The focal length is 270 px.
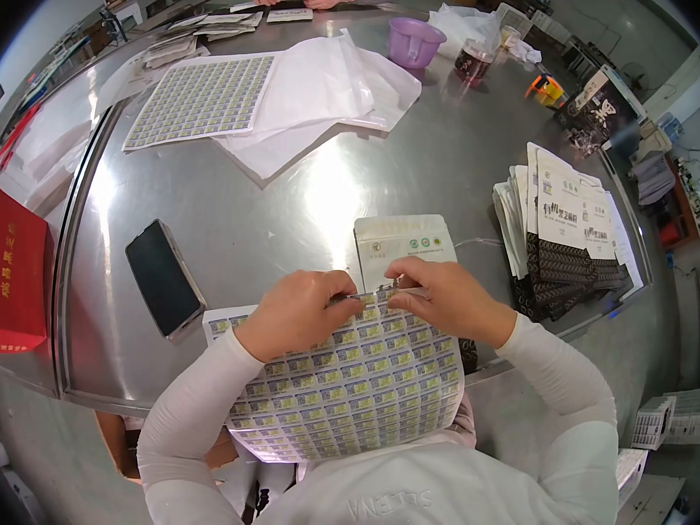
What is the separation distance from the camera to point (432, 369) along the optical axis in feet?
0.95

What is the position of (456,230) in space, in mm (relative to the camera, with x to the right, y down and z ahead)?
(159, -50, 384)

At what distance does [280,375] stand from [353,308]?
0.11 m

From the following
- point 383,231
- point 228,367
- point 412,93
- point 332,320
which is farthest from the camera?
point 412,93

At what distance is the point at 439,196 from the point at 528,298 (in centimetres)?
21.5

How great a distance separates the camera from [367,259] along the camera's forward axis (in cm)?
34.5

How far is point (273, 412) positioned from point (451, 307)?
22.1 cm

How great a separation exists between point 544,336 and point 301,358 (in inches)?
10.35

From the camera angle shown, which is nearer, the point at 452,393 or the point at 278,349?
the point at 278,349

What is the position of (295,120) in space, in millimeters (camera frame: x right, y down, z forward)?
(-92, -235, 398)

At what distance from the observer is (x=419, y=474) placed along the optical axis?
0.666 ft

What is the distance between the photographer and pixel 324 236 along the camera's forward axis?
1.152 feet

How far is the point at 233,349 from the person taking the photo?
210mm

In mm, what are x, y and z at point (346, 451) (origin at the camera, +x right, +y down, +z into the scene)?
(-6, 254, 300)

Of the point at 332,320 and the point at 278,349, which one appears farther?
the point at 332,320

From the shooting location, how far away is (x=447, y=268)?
0.25 meters

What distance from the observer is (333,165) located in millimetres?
392

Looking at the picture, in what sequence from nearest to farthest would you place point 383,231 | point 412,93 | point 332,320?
point 332,320 < point 383,231 < point 412,93

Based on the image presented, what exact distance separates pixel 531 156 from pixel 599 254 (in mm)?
271

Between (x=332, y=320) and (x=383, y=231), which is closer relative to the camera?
(x=332, y=320)

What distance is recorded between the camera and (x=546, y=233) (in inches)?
13.67

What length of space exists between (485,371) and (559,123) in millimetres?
777

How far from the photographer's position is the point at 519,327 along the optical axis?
0.718 ft
